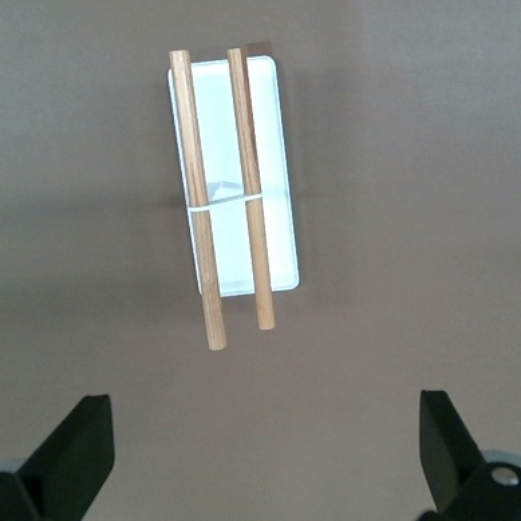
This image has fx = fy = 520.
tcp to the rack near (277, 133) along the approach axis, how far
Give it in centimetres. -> 36.4
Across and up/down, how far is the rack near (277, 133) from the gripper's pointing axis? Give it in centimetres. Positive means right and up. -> -1.4, 10.3
